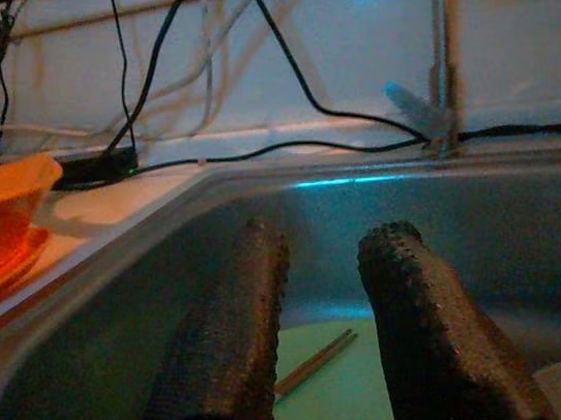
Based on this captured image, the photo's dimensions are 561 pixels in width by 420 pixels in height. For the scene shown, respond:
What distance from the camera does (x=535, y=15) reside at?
38.4 centimetres

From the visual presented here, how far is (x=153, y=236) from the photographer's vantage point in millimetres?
356

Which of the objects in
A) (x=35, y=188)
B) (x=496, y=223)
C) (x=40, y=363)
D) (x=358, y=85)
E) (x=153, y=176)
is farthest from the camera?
(x=153, y=176)

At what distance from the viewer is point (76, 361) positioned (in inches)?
10.12

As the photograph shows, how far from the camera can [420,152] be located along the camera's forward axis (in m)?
0.43

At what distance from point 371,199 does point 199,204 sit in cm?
17.2

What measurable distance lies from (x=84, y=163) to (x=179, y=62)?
189 mm

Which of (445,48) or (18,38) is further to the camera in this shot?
(18,38)

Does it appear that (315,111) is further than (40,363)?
Yes

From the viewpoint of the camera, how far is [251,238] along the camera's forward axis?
90 mm

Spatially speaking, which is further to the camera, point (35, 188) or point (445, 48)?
point (445, 48)

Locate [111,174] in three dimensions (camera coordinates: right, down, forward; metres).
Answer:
(-0.223, -0.048, 0.555)

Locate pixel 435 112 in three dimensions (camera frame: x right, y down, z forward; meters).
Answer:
(0.143, -0.091, 0.373)

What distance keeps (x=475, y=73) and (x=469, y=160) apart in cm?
10.6

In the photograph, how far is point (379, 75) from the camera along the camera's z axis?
0.45 m

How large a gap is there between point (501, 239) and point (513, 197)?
0.141 feet

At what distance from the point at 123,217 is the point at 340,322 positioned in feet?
0.81

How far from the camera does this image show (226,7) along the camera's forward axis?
1.504ft

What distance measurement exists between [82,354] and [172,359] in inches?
9.31

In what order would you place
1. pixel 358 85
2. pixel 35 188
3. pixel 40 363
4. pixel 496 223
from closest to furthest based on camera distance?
pixel 40 363, pixel 35 188, pixel 496 223, pixel 358 85

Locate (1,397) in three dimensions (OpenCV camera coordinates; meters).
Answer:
(-0.134, 0.090, 0.205)

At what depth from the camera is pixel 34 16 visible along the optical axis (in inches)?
21.02

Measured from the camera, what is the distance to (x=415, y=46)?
42.7 centimetres
